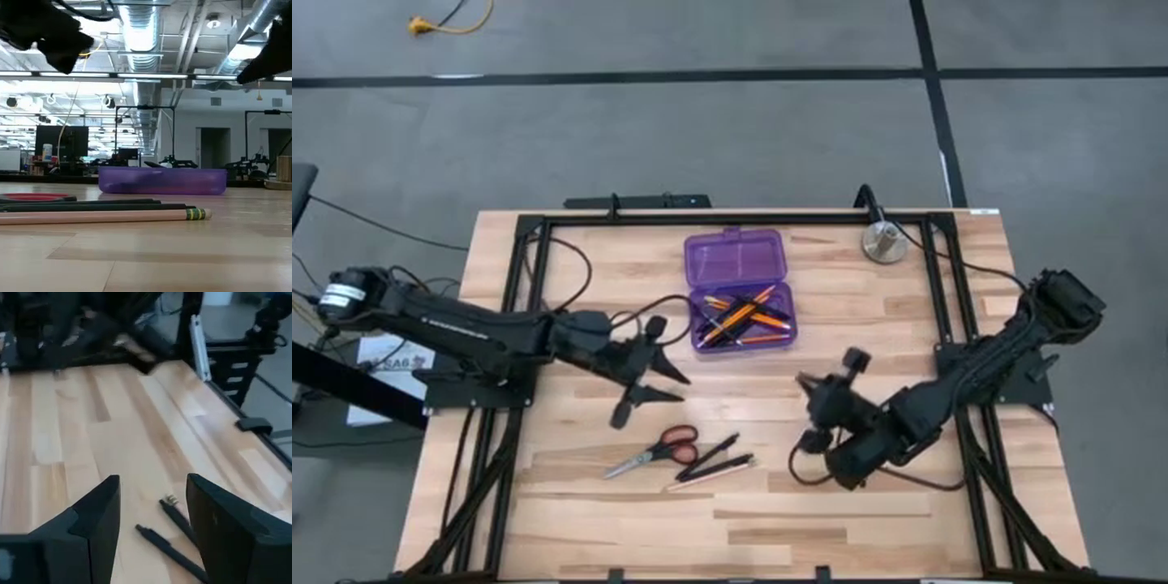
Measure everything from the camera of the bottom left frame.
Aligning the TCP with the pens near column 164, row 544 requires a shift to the right.
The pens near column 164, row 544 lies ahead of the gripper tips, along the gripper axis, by 131mm.
